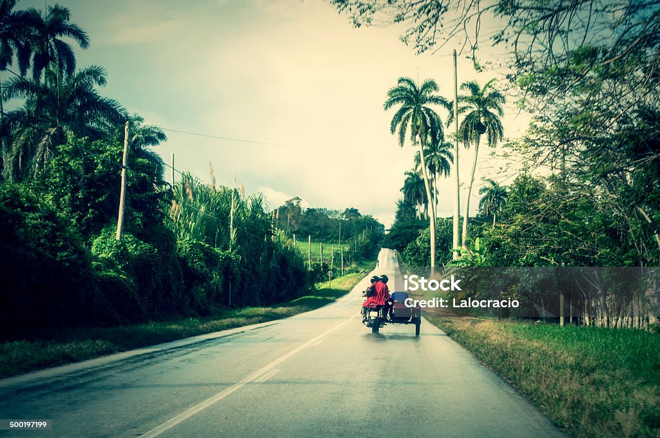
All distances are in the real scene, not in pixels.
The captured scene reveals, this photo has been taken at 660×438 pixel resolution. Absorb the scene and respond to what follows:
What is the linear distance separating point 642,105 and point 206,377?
833 centimetres

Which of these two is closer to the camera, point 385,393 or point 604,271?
point 385,393

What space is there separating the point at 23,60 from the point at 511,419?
35829 millimetres

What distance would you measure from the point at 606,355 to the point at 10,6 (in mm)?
34738

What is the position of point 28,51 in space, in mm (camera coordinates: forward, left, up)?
(31062, 18948, 10558)

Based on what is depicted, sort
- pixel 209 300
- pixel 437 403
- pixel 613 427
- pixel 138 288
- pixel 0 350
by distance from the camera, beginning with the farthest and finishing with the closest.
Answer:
pixel 209 300, pixel 138 288, pixel 0 350, pixel 437 403, pixel 613 427

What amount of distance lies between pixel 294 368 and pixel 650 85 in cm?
754

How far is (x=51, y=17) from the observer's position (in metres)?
33.8

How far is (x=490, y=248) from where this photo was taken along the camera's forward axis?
75.7 ft

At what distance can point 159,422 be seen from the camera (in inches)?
217

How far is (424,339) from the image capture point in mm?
15961

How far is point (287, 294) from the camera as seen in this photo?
164 ft

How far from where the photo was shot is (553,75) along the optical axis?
7.61m

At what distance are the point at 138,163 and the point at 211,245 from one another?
12383 mm

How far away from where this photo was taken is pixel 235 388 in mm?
7480

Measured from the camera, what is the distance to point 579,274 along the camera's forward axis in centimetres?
1942

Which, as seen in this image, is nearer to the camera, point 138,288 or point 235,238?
point 138,288

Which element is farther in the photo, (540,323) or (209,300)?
(209,300)

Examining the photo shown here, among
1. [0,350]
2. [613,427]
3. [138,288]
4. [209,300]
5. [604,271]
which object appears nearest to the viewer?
[613,427]

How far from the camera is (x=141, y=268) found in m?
21.2

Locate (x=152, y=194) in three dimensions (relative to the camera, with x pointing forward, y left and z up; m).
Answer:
(24.47, 8.80, 1.23)

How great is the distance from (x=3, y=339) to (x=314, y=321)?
1383 centimetres

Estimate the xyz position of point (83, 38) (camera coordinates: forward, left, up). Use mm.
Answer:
(35188, 17561, 12832)
